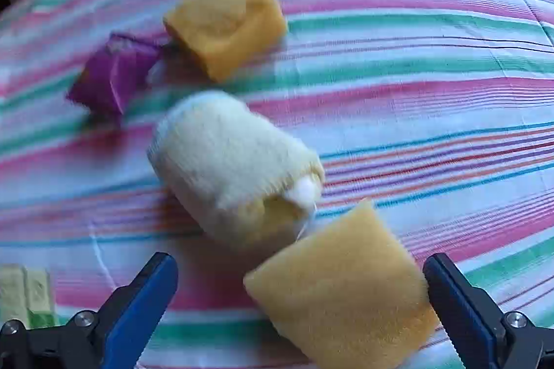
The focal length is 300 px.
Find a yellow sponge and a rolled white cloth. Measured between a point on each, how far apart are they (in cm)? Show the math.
Yellow sponge: at (344, 294), depth ≈ 10.3 cm
Rolled white cloth: at (231, 177), depth ≈ 11.4 cm
Difference in the image plane ≈ 6.0 cm
Depth difference = 11.4 − 10.3 = 1.1 cm
Straight-line distance = √(difference in the image plane² + depth difference²) = √(6.0² + 1.1²) = 6.1 cm
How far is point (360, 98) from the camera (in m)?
0.173
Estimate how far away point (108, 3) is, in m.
0.210
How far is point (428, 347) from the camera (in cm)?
12.5
